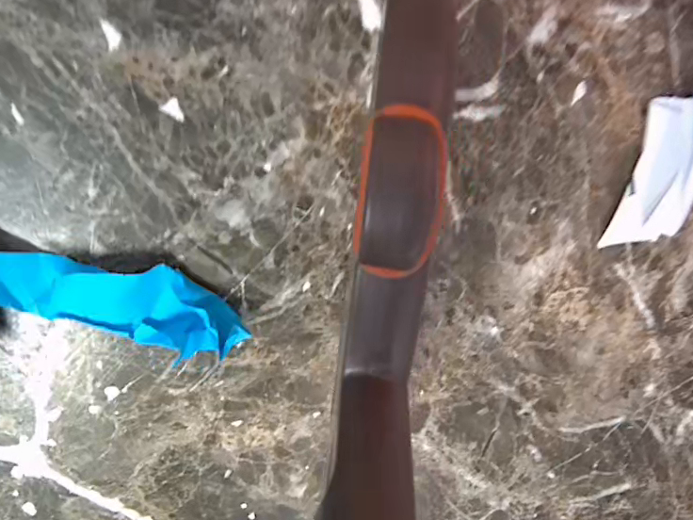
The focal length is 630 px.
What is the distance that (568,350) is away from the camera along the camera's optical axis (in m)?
0.32

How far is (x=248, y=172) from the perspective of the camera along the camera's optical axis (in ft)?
0.82

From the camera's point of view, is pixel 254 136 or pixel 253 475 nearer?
pixel 254 136

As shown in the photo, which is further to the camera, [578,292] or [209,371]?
[578,292]

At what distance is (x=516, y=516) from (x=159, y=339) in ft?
0.76

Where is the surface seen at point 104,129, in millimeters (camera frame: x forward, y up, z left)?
(230, 41, 85)

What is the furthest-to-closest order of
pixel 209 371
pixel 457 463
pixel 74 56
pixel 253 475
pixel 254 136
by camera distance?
1. pixel 457 463
2. pixel 253 475
3. pixel 209 371
4. pixel 254 136
5. pixel 74 56

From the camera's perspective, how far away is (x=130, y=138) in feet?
0.77

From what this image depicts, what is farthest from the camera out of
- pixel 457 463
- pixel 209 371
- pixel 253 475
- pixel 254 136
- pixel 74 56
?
pixel 457 463

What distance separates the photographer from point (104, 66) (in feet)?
0.74

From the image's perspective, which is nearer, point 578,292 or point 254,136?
point 254,136

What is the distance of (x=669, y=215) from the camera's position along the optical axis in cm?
29.3

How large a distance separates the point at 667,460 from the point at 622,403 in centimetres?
6.2

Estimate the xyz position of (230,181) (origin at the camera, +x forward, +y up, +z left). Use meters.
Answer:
(0.248, 0.026, 0.044)

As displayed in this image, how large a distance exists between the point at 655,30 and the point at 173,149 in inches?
7.88

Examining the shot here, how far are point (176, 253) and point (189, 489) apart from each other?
110 mm

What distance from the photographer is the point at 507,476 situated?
344mm

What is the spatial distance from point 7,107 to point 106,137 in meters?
0.03

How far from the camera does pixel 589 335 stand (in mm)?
324

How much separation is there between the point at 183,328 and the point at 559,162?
0.17 metres

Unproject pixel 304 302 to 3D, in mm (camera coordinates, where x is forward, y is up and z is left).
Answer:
(274, -19, 18)

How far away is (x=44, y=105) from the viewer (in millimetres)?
223

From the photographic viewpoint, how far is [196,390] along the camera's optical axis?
27.3 cm
